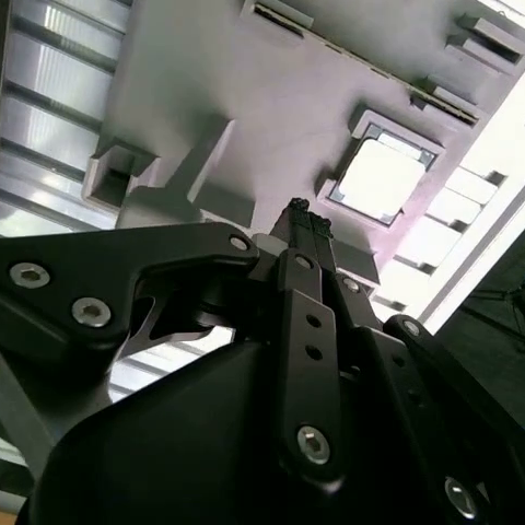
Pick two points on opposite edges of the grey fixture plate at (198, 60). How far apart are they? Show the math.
Physical size ≈ 21.9 cm
Edge pixels: (123, 48), (469, 146)
Apparent size = sqrt((469 - 123)^2 + (146 - 48)^2) = 360 px
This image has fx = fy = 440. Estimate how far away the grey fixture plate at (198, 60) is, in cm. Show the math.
Distance from the camera = focal length * physical size / apparent size = 440 * 21.9 / 360 = 26.8 cm
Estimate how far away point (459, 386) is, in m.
0.10
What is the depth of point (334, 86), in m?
0.26
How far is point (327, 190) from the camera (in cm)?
27.9
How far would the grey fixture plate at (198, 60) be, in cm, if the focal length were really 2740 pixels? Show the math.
Distance from the camera = focal length * physical size / apparent size = 2740 * 21.9 / 360 = 166.7 cm
